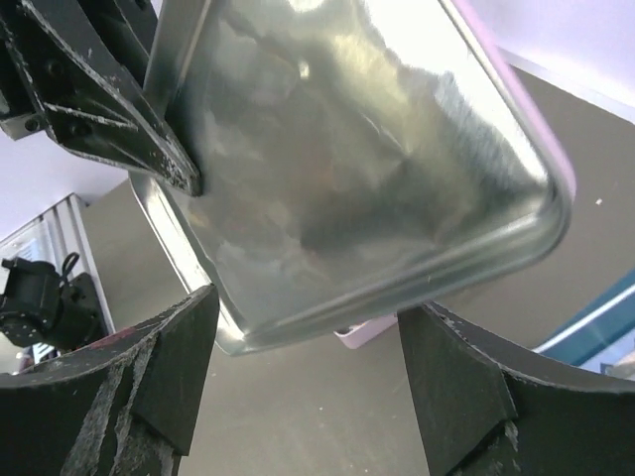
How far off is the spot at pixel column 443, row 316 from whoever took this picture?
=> It's 110 millimeters away.
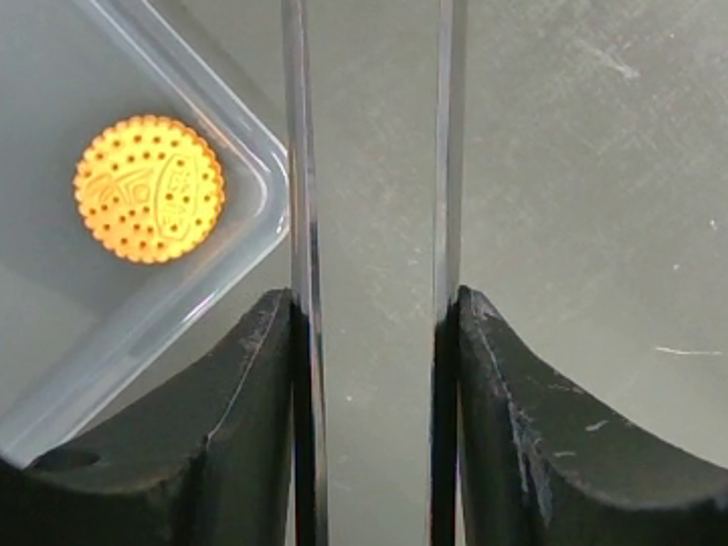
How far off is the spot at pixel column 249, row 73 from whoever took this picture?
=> It's 266 millimeters away.
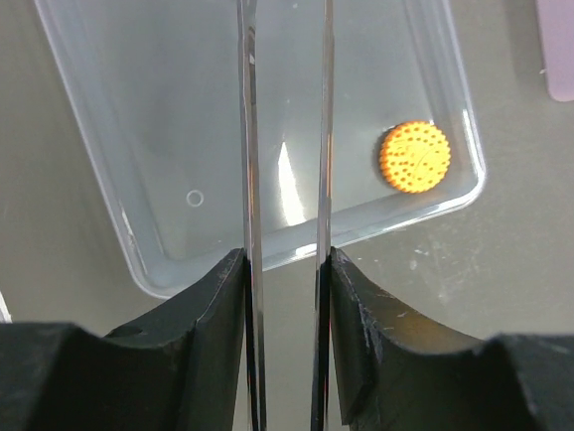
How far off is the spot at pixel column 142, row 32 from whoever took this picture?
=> It's 246 millimeters away.
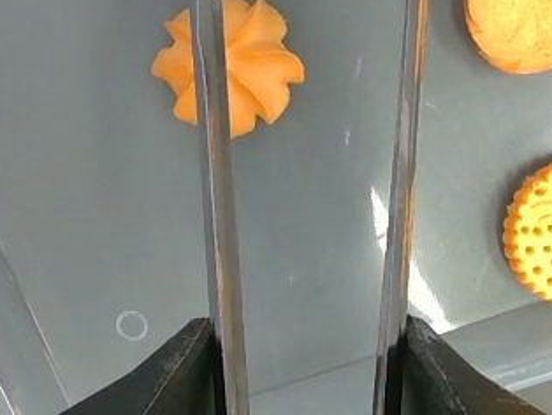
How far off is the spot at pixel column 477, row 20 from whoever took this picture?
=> It's 198 millimeters away.
